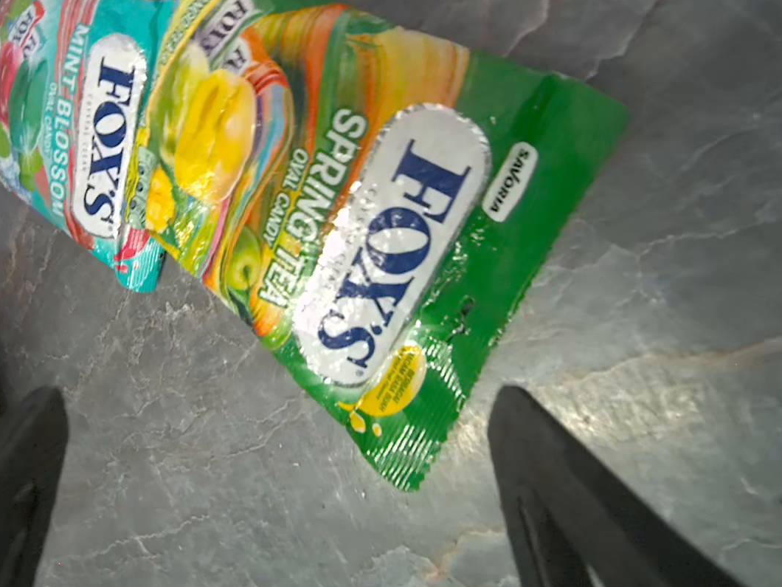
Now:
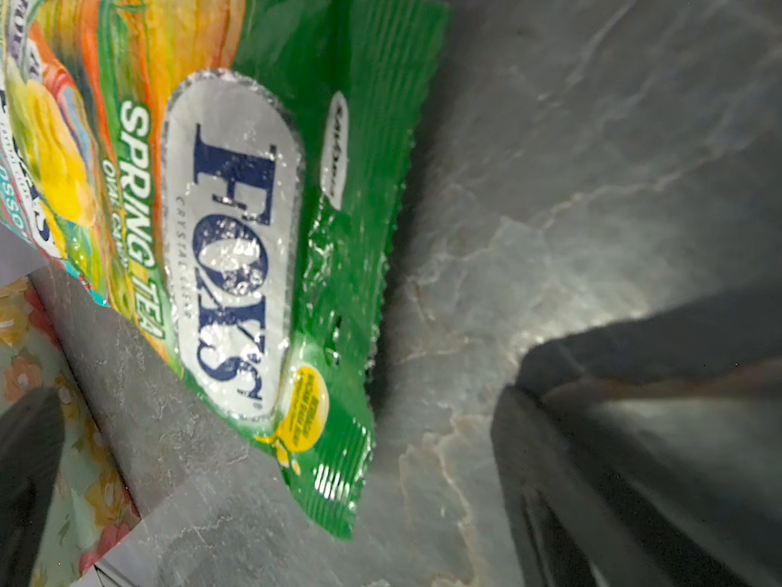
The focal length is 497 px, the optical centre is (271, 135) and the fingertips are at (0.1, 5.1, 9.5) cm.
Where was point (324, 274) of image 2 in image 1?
[461, 269]
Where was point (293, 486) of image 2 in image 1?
[368, 447]
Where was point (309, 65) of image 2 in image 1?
[513, 120]
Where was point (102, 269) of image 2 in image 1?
[214, 242]
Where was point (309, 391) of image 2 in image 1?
[407, 365]
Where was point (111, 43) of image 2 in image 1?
[338, 64]
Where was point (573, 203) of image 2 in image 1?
[666, 240]
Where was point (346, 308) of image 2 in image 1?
[482, 296]
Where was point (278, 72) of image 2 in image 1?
[491, 120]
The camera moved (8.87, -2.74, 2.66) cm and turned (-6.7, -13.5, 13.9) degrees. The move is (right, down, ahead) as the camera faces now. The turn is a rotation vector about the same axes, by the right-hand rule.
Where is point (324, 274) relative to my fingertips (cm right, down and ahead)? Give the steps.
In image 1: (461, 269)
Lens distortion: small
Without the rotation = (461, 269) rotated by (6.7, 13.5, -13.9) degrees = (629, 153)
Disparity in x = 629 − 324 = 305 px
Pixels from centre = 629 − 271 = 358 px
Depth = (focal length × move right − pixels from centre × move ahead) / disparity = (497 × 8.87 − 358 × 2.66) / 305 = (4408.39 − 952.28) / 305 = 3456.11 / 305 = 11.3 cm
Right of the camera ≈ 1.2 cm
Down from the camera ≈ 3.0 cm
From the fingertips = (right, down, depth) − fingertips = (1.2, 3.0, 11.3) − (0.1, 5.1, 9.5) = (1.1, -2.1, 1.8) cm
Would closing now pinch that exact spot? no
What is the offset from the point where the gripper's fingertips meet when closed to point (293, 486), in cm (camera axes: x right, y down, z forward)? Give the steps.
In image 1: (368, 447)
Lens distortion: small
Without the rotation = (368, 447) rotated by (6.7, 13.5, -13.9) degrees = (556, 349)
Disparity in x = 556 − 293 = 263 px
Pixels from centre = 556 − 271 = 285 px
Depth = (focal length × move right − pixels from centre × move ahead) / disparity = (497 × 8.87 − 285 × 2.66) / 263 = (4408.39 − 758.1) / 263 = 3650.29 / 263 = 13.9 cm
Right of the camera ≈ 0.6 cm
Down from the camera ≈ 9.2 cm
From the fingertips = (right, down, depth) − fingertips = (0.6, 9.2, 13.9) − (0.1, 5.1, 9.5) = (0.5, 4.1, 4.4) cm
Would closing now pinch that exact spot? no
